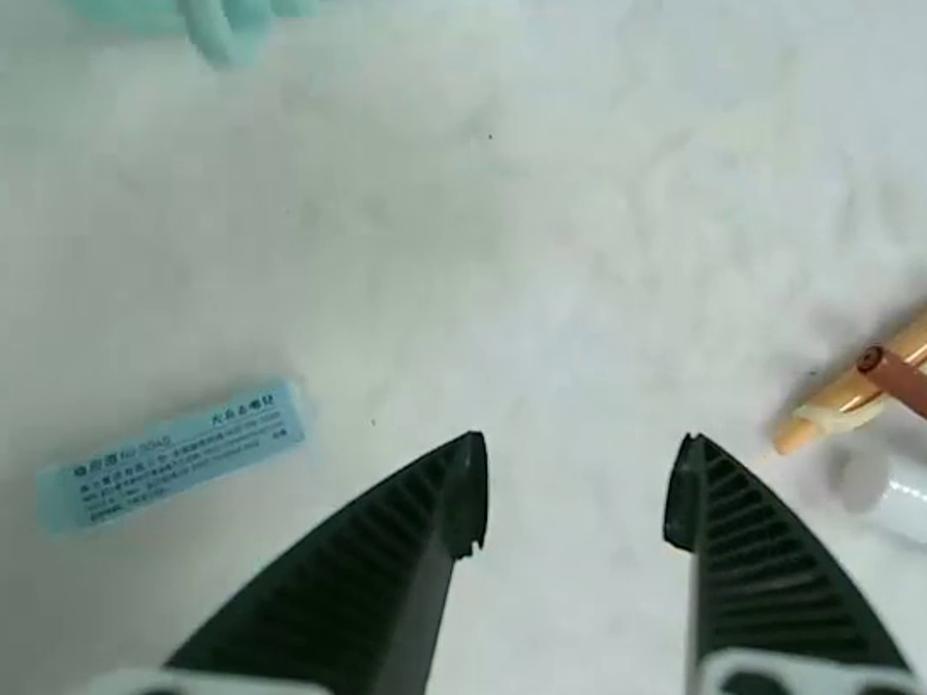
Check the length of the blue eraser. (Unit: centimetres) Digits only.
6.3

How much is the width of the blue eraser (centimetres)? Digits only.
1.7

